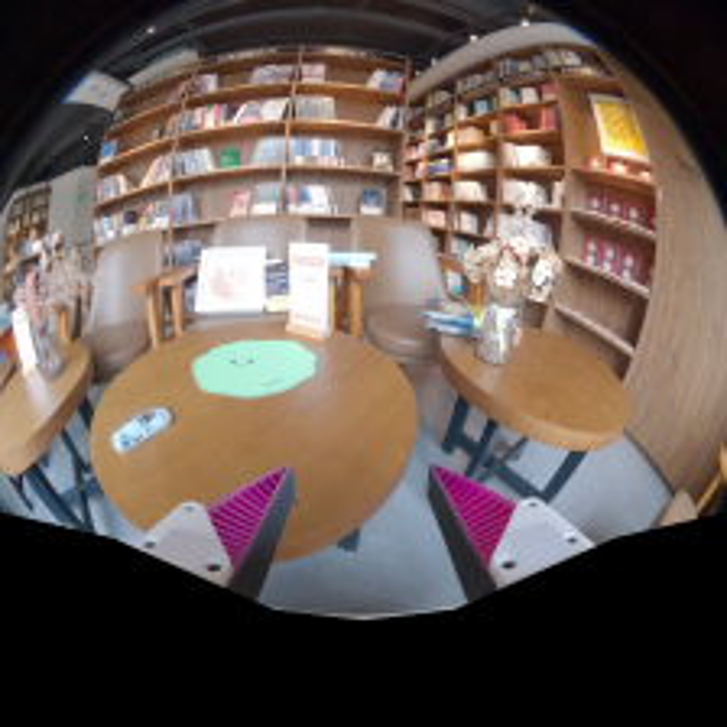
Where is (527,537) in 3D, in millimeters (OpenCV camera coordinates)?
(57, 61, 72)

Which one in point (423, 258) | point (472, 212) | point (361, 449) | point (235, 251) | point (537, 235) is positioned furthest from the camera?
point (472, 212)

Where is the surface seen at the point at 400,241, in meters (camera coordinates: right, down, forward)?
(0.180, -0.588, 1.293)

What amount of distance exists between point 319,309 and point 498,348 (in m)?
0.418

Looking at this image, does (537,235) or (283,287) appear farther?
(537,235)

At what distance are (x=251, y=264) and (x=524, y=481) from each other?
133.7cm

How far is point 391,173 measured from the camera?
185.2 centimetres

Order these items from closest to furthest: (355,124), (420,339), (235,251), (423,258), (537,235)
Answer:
(420,339) → (235,251) → (423,258) → (355,124) → (537,235)

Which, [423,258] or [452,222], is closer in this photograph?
[423,258]

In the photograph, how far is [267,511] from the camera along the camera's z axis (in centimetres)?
10.5

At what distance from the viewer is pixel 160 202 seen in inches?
57.72

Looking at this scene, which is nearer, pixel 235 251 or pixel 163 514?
pixel 163 514

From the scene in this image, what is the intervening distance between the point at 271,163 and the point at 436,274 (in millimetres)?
1443

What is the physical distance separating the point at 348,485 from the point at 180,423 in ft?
0.880

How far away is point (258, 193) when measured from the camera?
1.674m

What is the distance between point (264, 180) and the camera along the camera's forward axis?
1.831 m

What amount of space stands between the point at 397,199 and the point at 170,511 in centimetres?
233.2

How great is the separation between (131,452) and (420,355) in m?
0.862

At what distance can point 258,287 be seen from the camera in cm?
108.3

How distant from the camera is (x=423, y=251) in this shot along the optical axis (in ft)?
4.364

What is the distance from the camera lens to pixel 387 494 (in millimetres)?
317

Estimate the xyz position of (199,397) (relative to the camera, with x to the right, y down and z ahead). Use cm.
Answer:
(-27.4, 5.8, 41.5)

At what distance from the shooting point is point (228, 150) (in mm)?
1552
